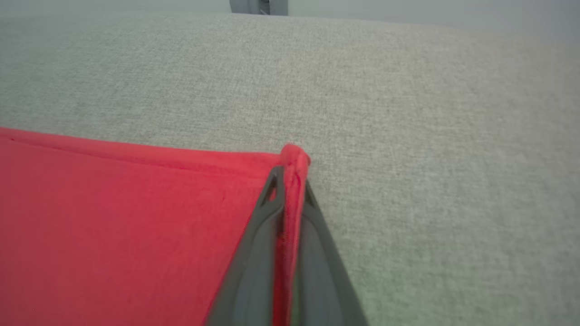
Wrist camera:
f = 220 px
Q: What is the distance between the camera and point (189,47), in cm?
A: Depth: 15.9 centimetres.
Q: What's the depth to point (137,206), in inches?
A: Point (137,206) sits about 3.9 inches away.
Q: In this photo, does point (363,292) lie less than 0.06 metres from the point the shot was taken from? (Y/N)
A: N
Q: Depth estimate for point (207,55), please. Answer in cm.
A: 15.2 centimetres or so.
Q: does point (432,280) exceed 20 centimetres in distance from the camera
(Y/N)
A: N
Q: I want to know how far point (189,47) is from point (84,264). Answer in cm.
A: Around 15.1 centimetres.
